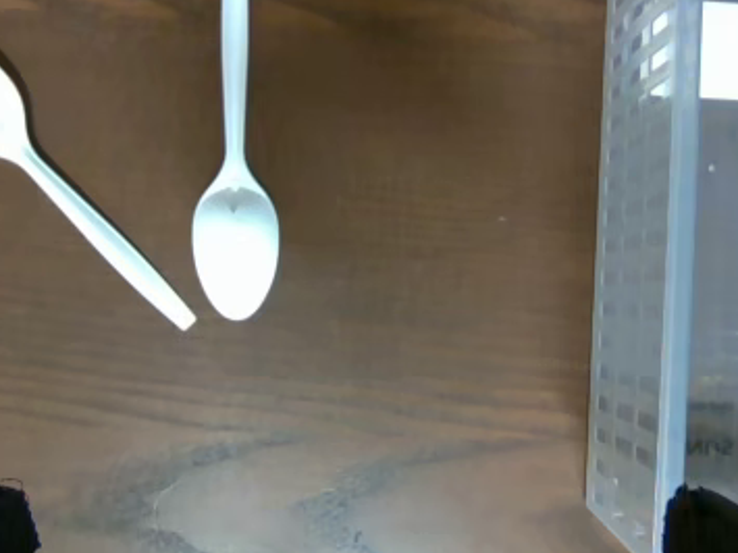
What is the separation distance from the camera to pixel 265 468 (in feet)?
0.962

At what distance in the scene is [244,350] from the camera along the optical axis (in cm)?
29.4

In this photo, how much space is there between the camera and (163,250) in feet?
0.958

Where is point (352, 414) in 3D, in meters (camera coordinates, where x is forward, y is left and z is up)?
(0.298, 0.008, -0.061)

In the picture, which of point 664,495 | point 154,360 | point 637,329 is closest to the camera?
point 664,495

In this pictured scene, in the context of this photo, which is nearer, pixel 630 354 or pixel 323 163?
pixel 630 354

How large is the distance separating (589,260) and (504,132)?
70 mm

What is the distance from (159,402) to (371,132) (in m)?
0.151

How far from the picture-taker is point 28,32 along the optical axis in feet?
0.949

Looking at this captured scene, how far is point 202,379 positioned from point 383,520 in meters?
0.101

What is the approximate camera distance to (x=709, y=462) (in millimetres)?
313

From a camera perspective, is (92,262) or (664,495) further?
(92,262)

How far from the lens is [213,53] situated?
0.975 ft

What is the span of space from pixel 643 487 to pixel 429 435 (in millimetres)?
89

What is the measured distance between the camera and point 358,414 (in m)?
0.298

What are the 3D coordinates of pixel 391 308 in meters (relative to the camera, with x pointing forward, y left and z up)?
(0.301, -0.010, -0.014)

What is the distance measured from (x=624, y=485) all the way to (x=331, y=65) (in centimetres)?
21.6

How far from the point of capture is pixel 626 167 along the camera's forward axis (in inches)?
11.39

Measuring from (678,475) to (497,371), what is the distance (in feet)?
0.320

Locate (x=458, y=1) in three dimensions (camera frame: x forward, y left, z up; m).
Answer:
(0.309, -0.040, 0.125)

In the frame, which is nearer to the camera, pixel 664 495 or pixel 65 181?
pixel 664 495

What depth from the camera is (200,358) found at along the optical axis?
29.2 centimetres

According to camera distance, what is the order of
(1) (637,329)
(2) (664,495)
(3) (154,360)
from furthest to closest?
(3) (154,360) > (1) (637,329) > (2) (664,495)
